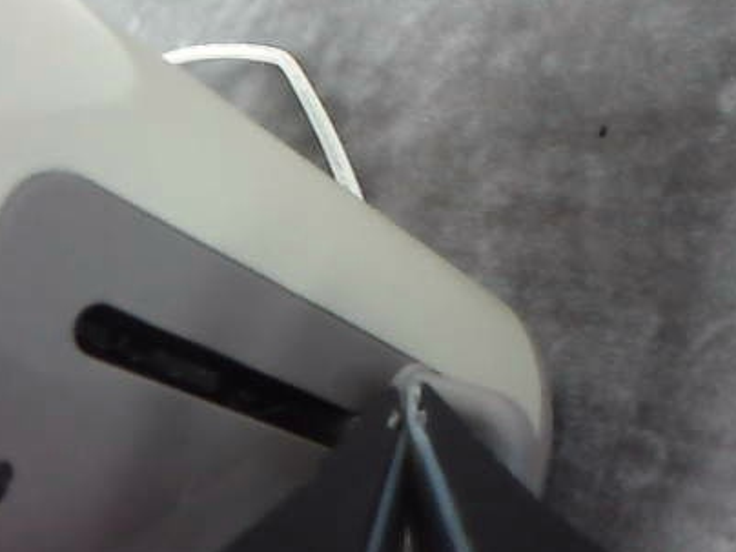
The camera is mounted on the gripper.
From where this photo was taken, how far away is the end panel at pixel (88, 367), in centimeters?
The depth is 11.2 centimeters.
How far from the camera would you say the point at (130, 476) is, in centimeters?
The depth is 11.8 centimeters.
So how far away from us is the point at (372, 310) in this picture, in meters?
Its depth is about 0.154 meters.
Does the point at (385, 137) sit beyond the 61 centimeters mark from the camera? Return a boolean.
false
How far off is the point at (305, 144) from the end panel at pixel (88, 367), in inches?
It's about 9.8 inches.
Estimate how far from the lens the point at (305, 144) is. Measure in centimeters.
35.1 centimeters.
